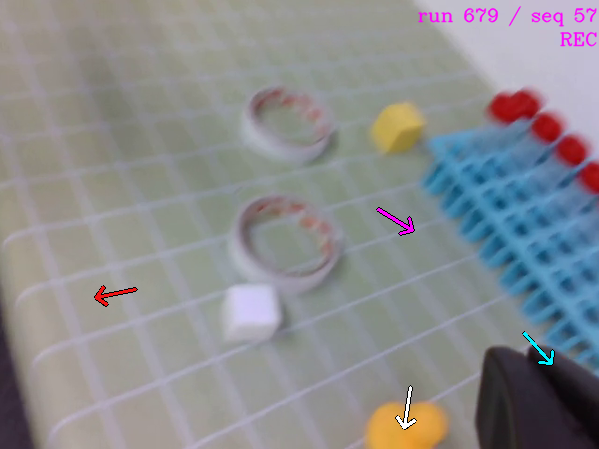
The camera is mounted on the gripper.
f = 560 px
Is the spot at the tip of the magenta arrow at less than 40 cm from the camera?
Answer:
nope
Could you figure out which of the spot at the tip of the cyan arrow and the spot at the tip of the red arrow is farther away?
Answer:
the spot at the tip of the red arrow
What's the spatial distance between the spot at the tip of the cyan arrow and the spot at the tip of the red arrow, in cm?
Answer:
36.1 cm
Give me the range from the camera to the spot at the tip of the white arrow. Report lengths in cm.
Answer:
38.8 cm
